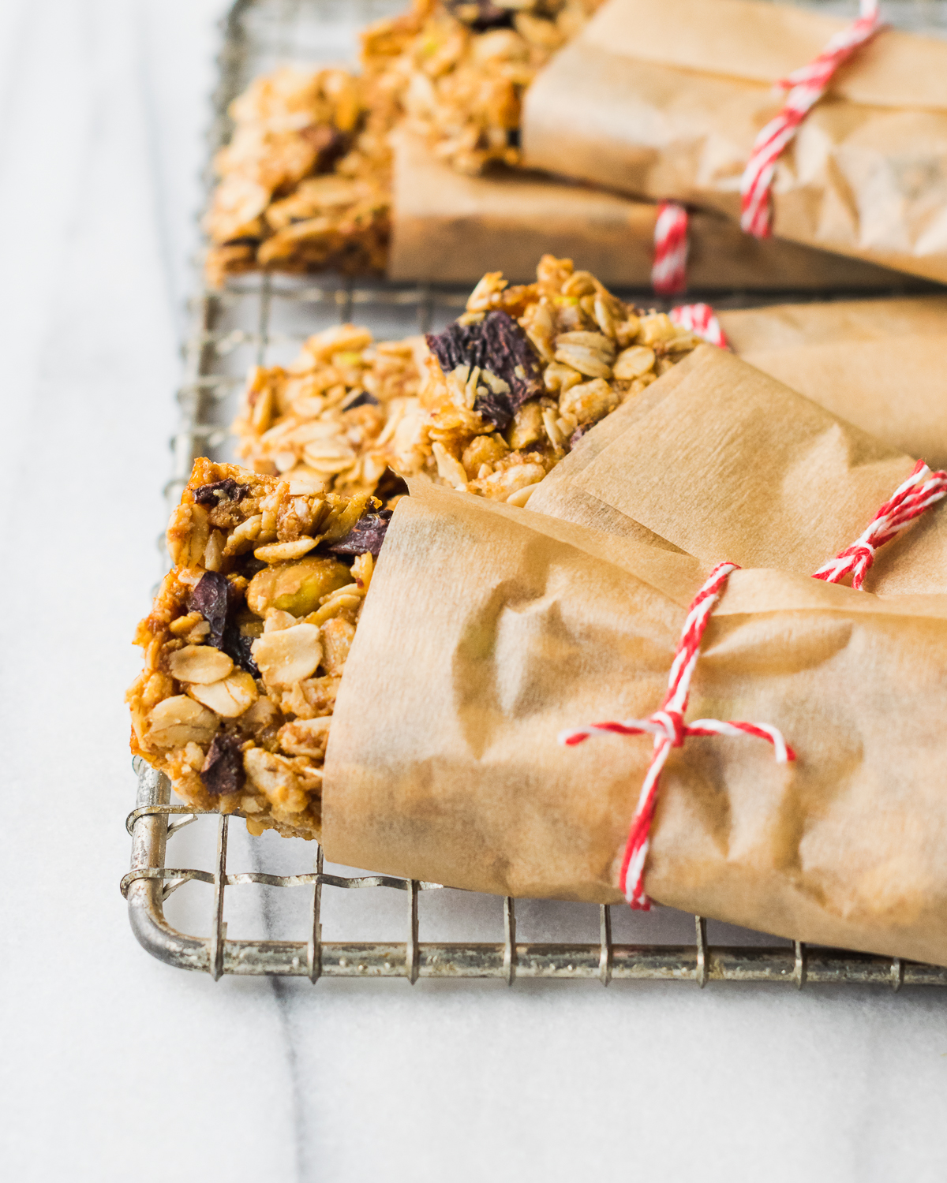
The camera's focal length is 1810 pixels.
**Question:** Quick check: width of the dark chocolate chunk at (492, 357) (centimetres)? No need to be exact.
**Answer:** 1 centimetre

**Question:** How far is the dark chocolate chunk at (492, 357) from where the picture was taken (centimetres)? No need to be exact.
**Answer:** 24 centimetres

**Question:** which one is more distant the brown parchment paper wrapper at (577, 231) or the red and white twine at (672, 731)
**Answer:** The brown parchment paper wrapper

